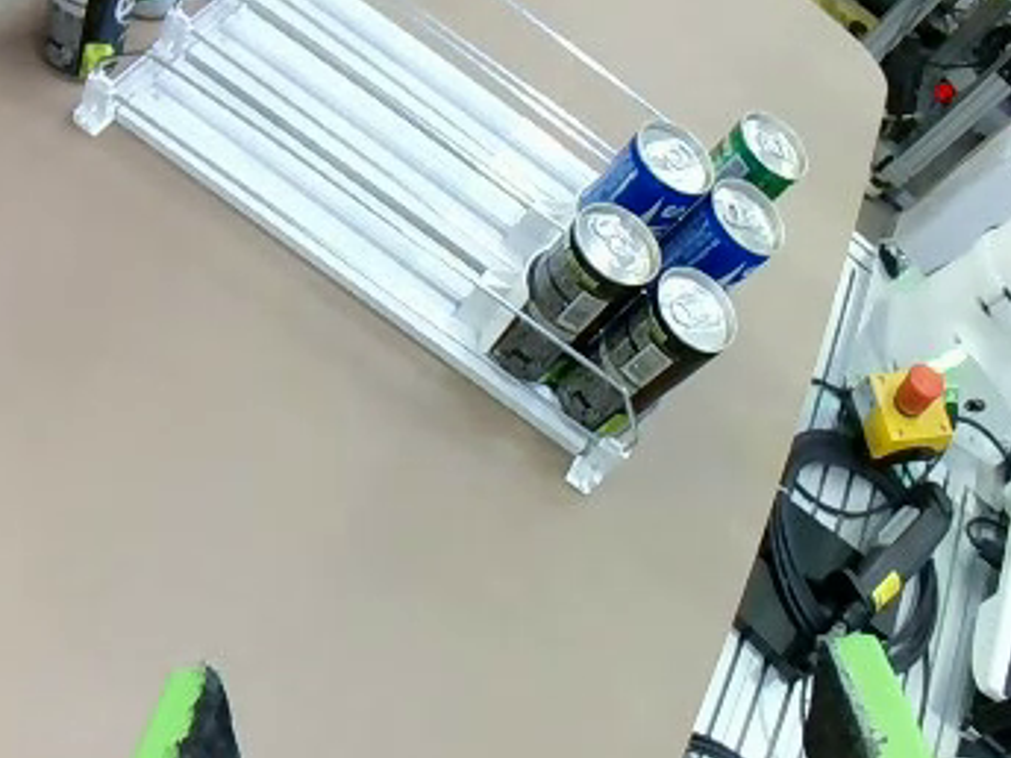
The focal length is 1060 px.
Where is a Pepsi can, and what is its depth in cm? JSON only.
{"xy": [659, 174], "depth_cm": 56.7}
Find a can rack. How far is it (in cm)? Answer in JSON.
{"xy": [354, 124], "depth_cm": 67.4}
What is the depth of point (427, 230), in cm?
65.9
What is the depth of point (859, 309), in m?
1.06
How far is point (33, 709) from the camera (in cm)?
44.3
